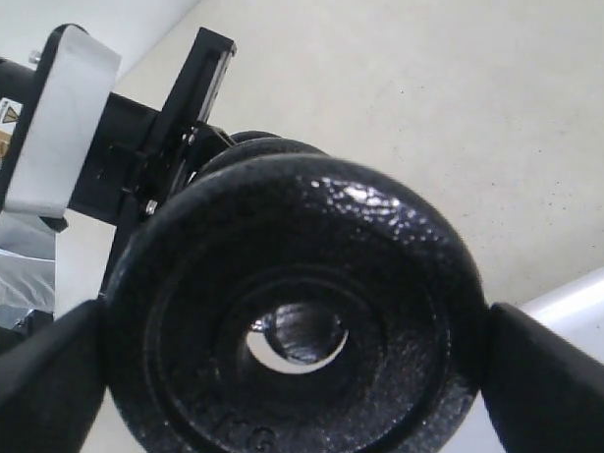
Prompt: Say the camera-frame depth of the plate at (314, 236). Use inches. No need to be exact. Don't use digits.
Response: four inches

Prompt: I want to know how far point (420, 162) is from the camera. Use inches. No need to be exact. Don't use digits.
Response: fifteen inches

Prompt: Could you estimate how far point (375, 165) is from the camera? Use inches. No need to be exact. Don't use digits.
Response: sixteen inches

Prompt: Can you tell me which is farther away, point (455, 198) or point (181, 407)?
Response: point (455, 198)

